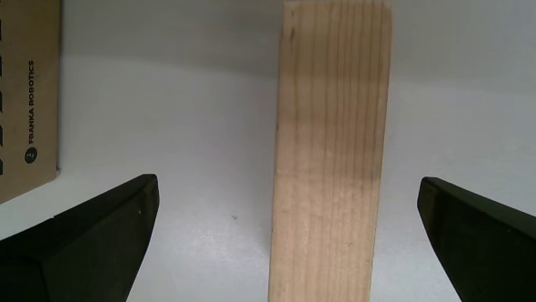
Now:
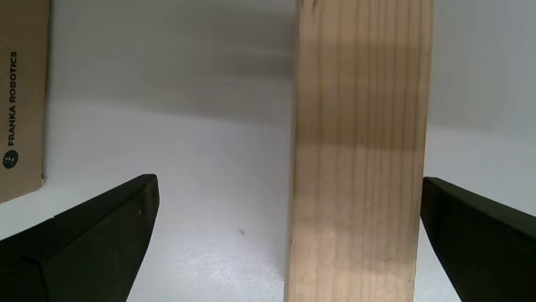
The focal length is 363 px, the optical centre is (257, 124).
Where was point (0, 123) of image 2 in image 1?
[21, 123]
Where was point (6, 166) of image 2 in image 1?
[28, 162]
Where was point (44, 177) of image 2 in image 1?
[58, 169]
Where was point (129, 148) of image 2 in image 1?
[133, 143]
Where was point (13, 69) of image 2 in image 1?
[31, 76]
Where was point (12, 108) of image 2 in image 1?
[31, 111]
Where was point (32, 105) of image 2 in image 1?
[46, 106]
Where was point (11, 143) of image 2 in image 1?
[31, 141]
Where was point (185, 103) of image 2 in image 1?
[183, 103]
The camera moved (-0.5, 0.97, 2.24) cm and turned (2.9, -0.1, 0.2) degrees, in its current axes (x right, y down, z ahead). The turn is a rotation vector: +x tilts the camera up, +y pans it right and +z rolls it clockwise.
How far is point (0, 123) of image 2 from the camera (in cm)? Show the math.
In image 1: (21, 123)
Lens distortion: small
Without the rotation = (21, 123) rotated by (-2.9, 0.1, -0.2) degrees = (22, 142)
Parallax in x = 22 − 0 = 22 px
Pixels from centre = 22 − 257 = -235 px
Depth = (focal length × move right − pixels from centre × move ahead) / parallax = (363 × (-0.5) − (-235) × 2.24) / 22 = (-181.5 − (-526.4)) / 22 = 344.9 / 22 = 15.7 cm
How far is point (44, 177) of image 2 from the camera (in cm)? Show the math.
In image 1: (58, 169)
Lens distortion: small
Without the rotation = (58, 169) rotated by (-2.9, 0.1, -0.2) degrees = (57, 188)
Parallax in x = 57 − 44 = 13 px
Pixels from centre = 57 − 257 = -200 px
Depth = (focal length × move right − pixels from centre × move ahead) / parallax = (363 × (-0.5) − (-200) × 2.24) / 13 = (-181.5 − (-448)) / 13 = 266.5 / 13 = 20.5 cm
